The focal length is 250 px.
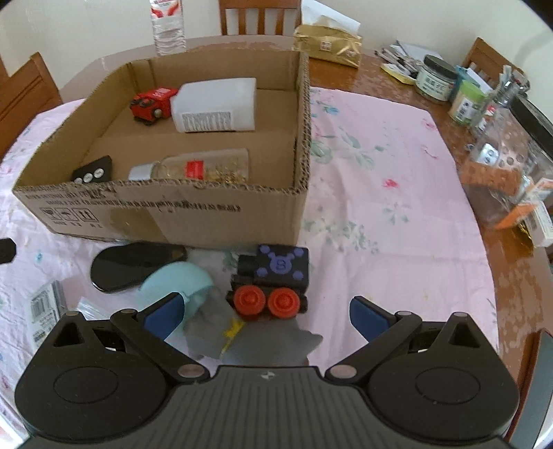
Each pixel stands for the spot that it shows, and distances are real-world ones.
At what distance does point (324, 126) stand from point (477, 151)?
203mm

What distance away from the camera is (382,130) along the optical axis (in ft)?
0.942

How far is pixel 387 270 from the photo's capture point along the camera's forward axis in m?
0.194

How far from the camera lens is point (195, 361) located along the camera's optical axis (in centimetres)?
6.1

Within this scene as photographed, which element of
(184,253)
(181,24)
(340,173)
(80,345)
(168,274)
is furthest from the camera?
(181,24)

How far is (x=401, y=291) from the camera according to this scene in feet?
0.606

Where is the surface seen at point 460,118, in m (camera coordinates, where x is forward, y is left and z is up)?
(0.318, -0.334, 0.206)

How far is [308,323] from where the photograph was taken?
173 mm

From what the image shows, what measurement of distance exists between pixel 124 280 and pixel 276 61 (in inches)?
11.77

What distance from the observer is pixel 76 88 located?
391 mm

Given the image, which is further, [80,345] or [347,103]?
[347,103]

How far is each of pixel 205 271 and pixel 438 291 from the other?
0.193 metres

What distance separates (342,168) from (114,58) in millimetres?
662

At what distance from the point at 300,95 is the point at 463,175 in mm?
220

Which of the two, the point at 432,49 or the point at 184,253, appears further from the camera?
the point at 432,49

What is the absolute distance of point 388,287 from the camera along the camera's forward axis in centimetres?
18.7

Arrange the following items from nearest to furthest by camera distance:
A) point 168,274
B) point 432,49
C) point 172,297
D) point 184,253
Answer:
point 172,297
point 168,274
point 184,253
point 432,49

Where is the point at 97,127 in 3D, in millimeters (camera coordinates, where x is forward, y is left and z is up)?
(245, 210, 135)

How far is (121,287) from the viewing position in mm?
173

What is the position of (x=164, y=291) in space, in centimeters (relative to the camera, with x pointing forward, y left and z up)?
(16.2, 7.0, -3.7)

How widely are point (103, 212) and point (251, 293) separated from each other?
120 millimetres

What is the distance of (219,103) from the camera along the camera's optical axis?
0.724ft

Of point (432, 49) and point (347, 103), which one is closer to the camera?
point (347, 103)
